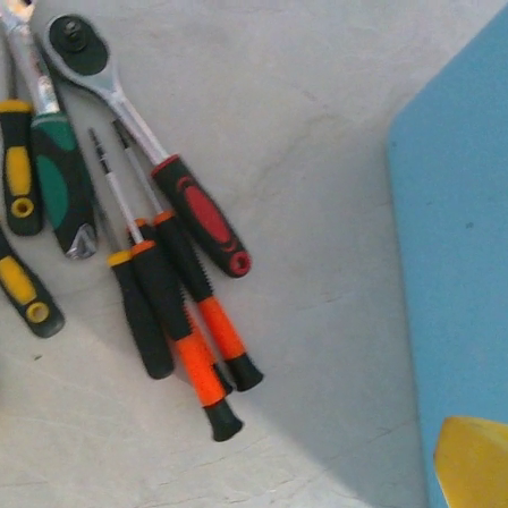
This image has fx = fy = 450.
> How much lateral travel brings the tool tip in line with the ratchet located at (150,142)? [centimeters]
left: 2.9 cm
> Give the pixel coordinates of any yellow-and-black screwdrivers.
(11,272)
